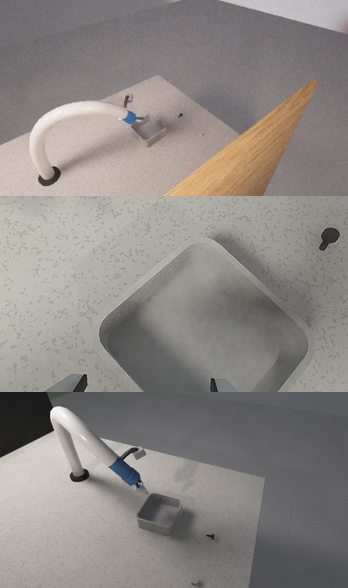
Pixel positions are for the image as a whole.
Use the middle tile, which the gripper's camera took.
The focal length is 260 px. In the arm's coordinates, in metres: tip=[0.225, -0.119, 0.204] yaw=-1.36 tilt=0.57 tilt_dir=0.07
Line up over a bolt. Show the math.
Bolt: at (328, 237)
Spot straight below the gripper: (147, 381)
Gap right in the image: about 0.213 m
Gap up in the image: about 0.173 m
Image right, in the arm's axes = (cos(yaw), sin(yaw)) = (cos(-1.36), sin(-1.36)) = (0.209, -0.978)
Image up, in the arm's axes = (-sin(yaw), cos(yaw)) = (0.978, 0.209)
Move = gap right * image right + gap up * image up = 0.213 * (0.209, -0.978) + 0.173 * (0.978, 0.209) = (0.214, -0.172) m
Goal = tip + move = (0.225, -0.119) + (0.214, -0.172) = (0.439, -0.291) m
Length of the move = sqrt(0.214^2 + (-0.172)^2) = 0.275 m
Lined up before the move (within 0.02 m)? 0.275 >= 0.02, so no
